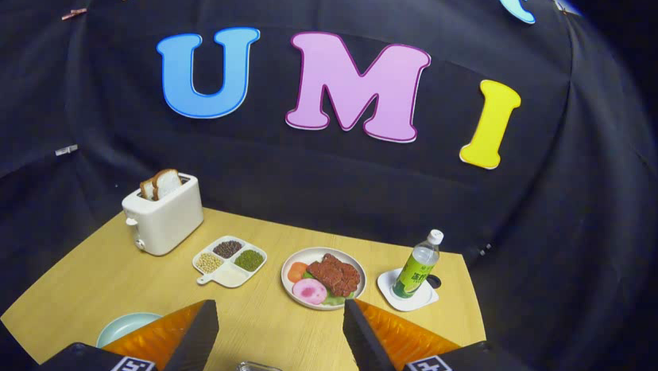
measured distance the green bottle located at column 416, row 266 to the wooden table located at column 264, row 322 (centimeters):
33.6
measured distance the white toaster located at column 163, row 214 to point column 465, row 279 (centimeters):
83.7
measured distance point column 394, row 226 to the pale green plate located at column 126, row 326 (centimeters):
78.6
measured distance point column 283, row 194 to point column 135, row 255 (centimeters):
47.7
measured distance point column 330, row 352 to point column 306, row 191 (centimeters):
49.9
